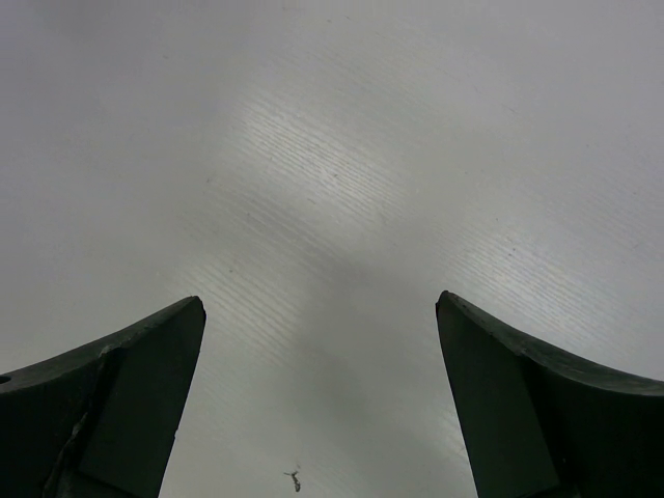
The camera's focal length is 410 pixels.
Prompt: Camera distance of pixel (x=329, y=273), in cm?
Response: Estimated at 23.4 cm.

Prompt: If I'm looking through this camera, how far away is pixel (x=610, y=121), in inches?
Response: Depth: 8.4 in.

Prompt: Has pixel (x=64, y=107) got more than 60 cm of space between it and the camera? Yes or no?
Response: No

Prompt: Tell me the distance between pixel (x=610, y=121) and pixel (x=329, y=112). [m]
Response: It's about 0.151 m.

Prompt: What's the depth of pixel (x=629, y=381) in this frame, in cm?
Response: The depth is 7.2 cm.

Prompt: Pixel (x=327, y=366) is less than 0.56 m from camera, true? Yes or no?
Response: Yes

